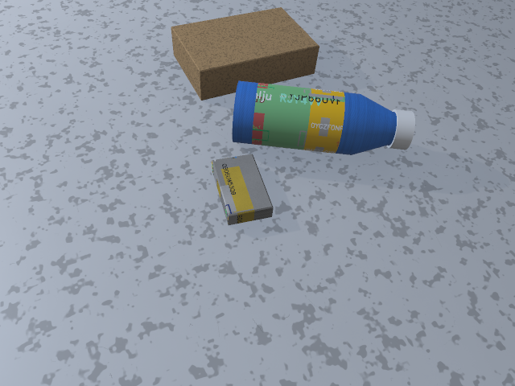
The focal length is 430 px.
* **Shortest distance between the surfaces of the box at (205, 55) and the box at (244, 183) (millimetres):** 83 mm
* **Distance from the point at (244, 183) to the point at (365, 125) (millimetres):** 98 mm
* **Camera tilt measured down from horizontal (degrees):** 50 deg
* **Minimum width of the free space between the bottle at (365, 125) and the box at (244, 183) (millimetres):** 10 mm
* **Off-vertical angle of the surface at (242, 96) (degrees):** 68 deg
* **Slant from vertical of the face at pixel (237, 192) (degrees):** 90 deg
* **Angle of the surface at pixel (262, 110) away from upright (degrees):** 47 deg
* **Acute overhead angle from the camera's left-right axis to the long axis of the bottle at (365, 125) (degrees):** 5 deg
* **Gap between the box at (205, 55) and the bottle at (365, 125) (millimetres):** 30 mm
